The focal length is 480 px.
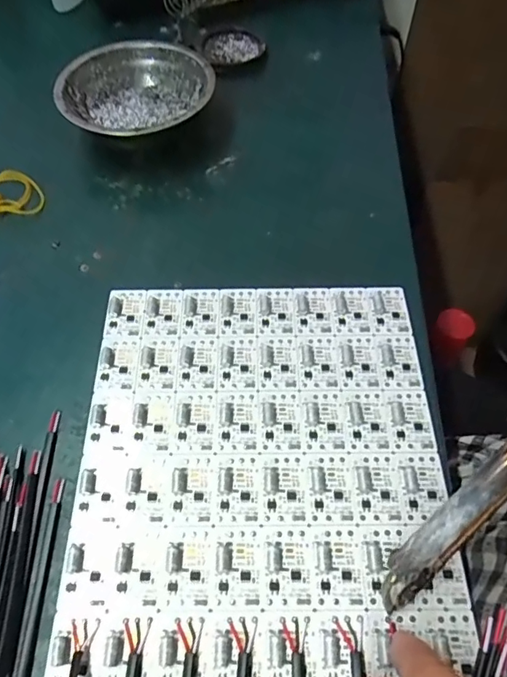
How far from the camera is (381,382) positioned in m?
0.30

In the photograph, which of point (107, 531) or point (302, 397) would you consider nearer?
point (107, 531)

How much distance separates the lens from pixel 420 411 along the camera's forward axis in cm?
29.1

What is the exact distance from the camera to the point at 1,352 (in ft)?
1.02

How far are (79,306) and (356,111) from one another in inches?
11.52

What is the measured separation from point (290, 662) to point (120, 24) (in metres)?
0.58

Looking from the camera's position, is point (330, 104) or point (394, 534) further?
point (330, 104)

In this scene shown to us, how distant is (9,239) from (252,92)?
0.26 meters

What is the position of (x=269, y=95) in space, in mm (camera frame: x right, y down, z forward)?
(14, -223, 456)

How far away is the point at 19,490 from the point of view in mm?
260

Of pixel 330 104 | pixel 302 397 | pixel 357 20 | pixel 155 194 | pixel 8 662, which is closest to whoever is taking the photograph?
pixel 8 662

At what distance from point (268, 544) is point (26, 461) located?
14.4 centimetres

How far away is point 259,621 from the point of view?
22.9 centimetres

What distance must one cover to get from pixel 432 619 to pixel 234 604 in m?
0.10

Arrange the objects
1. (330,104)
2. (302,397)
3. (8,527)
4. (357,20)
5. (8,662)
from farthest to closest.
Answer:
1. (357,20)
2. (330,104)
3. (302,397)
4. (8,527)
5. (8,662)

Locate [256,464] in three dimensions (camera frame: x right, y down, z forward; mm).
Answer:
(2, 72, 272)

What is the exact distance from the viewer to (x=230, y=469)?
271 mm

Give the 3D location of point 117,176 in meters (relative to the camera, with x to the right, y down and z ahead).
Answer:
(-0.113, -0.134, 0.405)

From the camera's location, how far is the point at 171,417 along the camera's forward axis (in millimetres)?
286

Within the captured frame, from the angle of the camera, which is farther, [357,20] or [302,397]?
[357,20]

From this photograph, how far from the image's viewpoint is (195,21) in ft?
1.69

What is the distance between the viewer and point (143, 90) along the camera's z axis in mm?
433

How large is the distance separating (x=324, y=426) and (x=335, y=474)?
0.03 m
